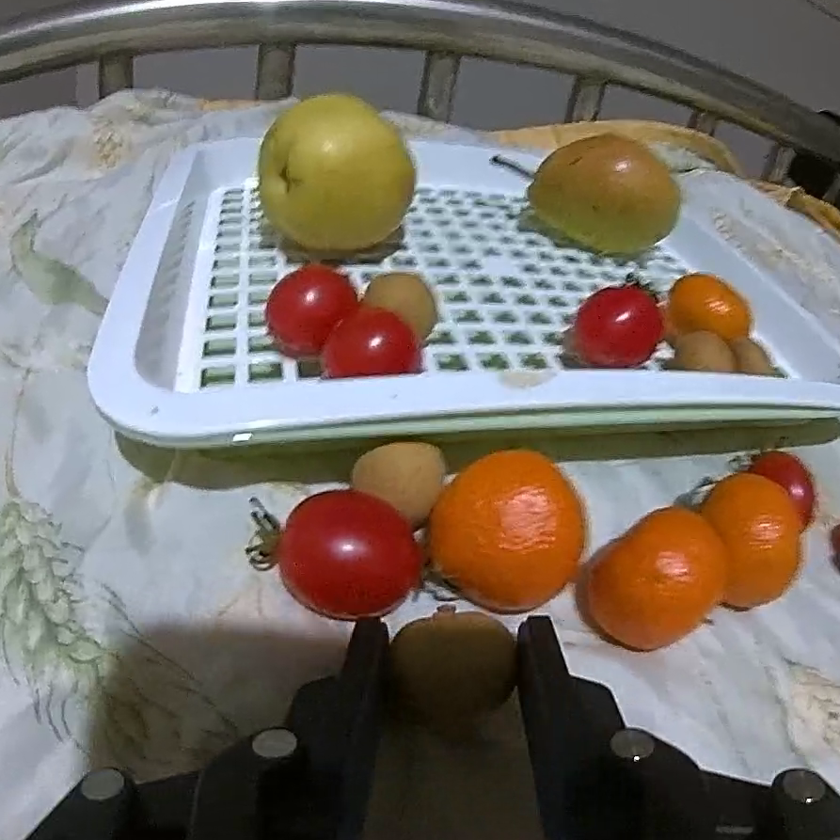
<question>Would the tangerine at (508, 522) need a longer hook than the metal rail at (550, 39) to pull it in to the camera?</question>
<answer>no</answer>
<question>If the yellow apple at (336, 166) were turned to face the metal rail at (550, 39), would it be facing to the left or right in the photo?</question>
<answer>right</answer>
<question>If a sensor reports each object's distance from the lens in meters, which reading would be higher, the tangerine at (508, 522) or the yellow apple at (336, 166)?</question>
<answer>the yellow apple</answer>
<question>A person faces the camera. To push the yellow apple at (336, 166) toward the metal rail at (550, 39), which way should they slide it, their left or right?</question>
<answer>left</answer>
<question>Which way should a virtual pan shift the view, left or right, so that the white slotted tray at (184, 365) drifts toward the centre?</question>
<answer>left</answer>
